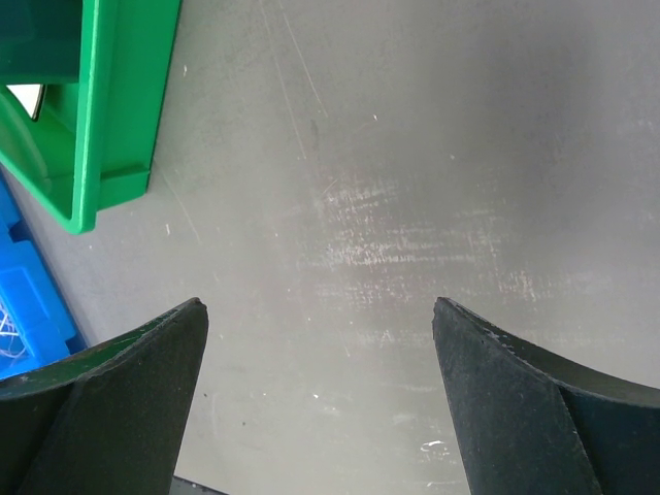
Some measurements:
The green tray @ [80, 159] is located 19.3 cm from the end effector's fingertips.
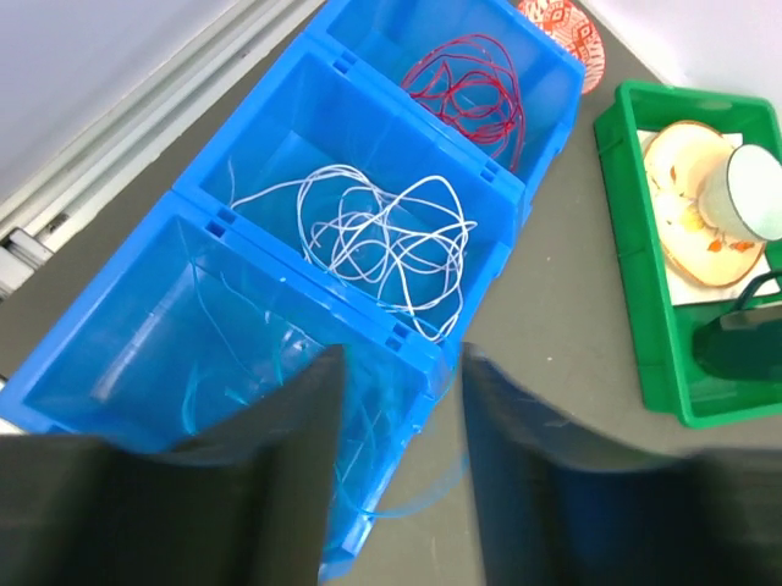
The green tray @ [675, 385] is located 41.8 cm from the end effector's fingertips.
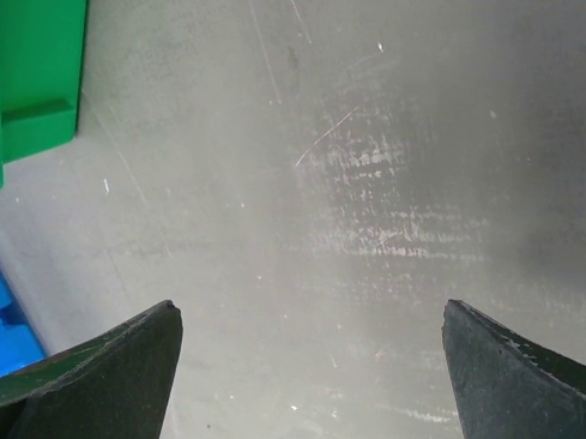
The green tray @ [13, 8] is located 18.0 cm from the end effector's fingertips.
